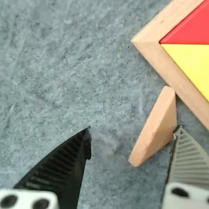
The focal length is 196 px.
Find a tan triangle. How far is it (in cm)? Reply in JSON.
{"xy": [156, 126], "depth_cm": 10.8}
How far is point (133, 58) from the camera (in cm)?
10.8
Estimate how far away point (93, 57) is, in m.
0.11
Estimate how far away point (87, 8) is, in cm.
10.1
